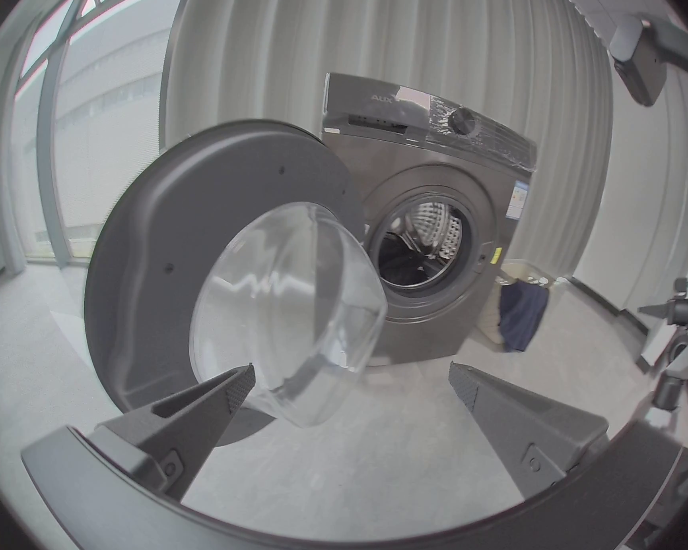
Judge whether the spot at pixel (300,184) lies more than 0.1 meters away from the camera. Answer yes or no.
Yes
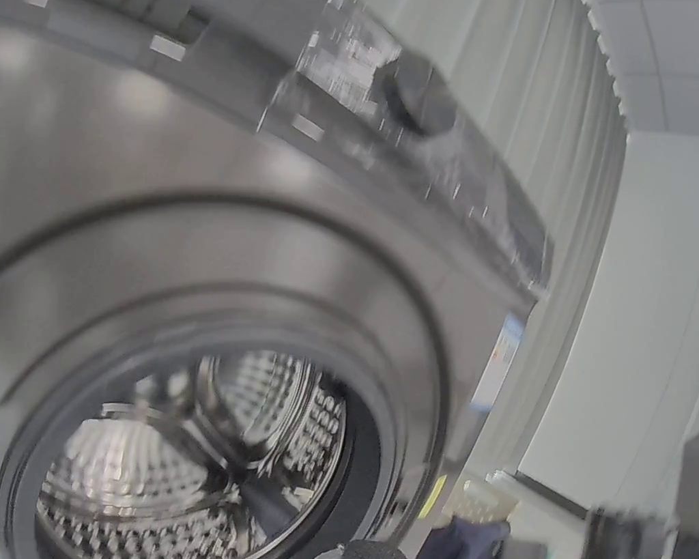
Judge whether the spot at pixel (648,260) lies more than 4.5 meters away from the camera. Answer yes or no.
No
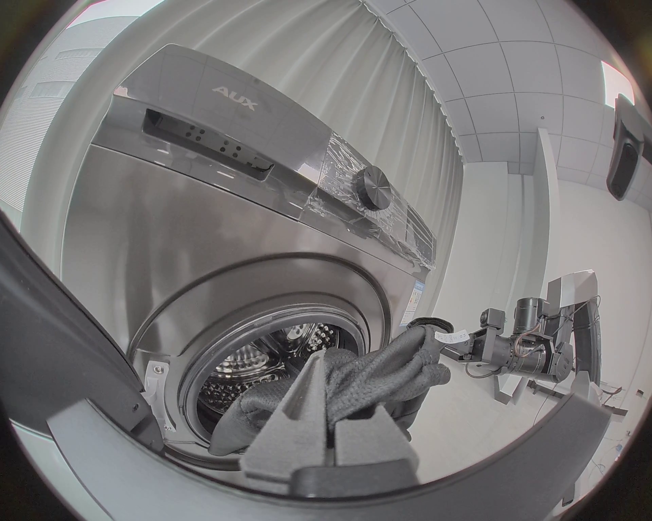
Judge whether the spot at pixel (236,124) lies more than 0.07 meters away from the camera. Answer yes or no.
Yes
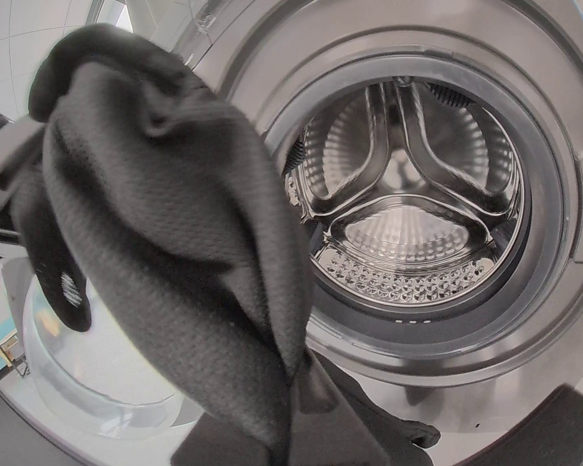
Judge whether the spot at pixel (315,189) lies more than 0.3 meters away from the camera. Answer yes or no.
Yes
